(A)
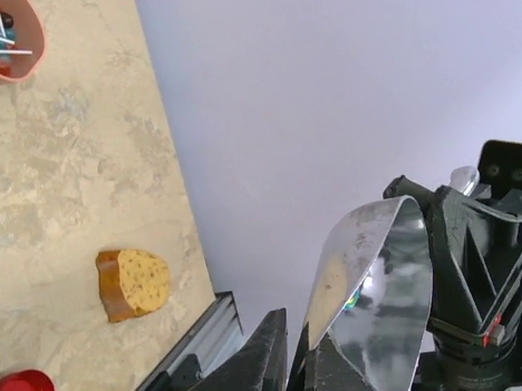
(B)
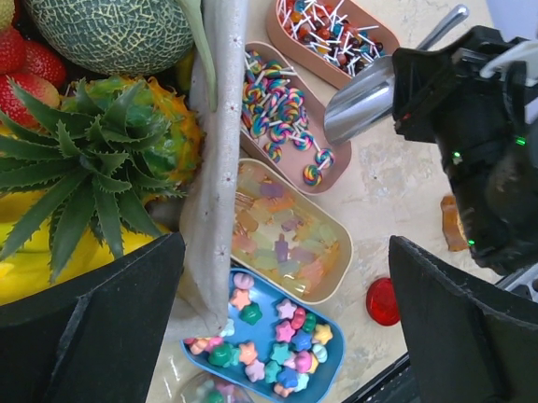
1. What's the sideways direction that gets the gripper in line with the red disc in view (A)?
Left.
